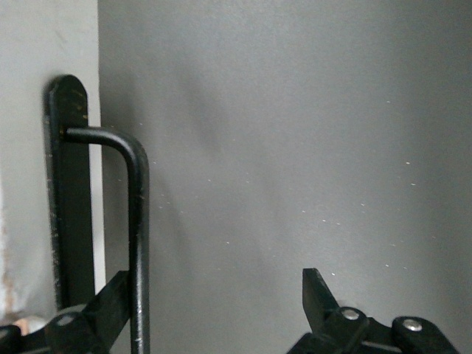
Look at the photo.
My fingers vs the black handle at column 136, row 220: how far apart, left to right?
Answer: 0.036 metres left.
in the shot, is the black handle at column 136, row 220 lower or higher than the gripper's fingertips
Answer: Higher.
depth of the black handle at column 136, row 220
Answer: 0.129 metres.
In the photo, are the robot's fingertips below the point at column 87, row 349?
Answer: No.
